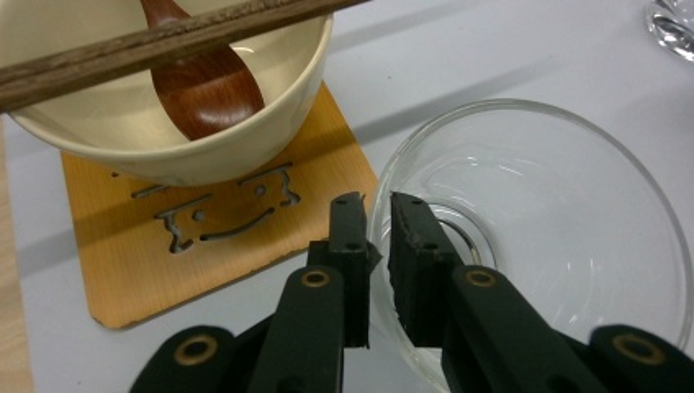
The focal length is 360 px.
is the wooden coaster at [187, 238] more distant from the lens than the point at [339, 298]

yep

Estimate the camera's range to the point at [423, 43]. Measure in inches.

8.5

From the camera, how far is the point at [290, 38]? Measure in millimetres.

171

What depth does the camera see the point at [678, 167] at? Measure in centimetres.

18.8

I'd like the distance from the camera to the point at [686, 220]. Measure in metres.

0.177

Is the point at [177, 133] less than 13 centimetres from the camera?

nope

